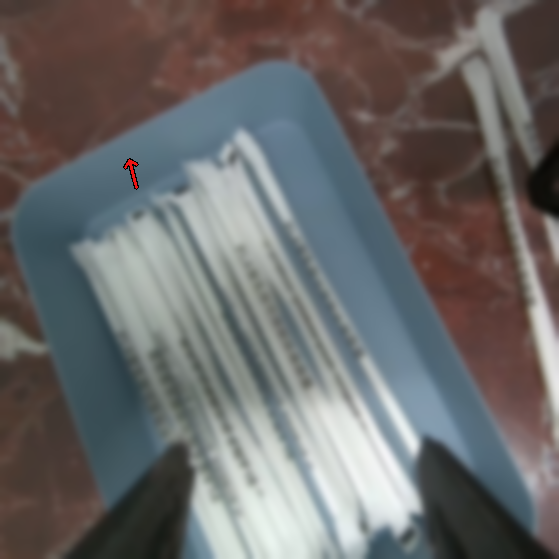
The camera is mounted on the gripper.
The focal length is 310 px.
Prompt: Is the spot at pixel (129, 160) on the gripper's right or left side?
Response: That's left.

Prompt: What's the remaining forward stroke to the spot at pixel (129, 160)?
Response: About 13.5 cm along the axis.

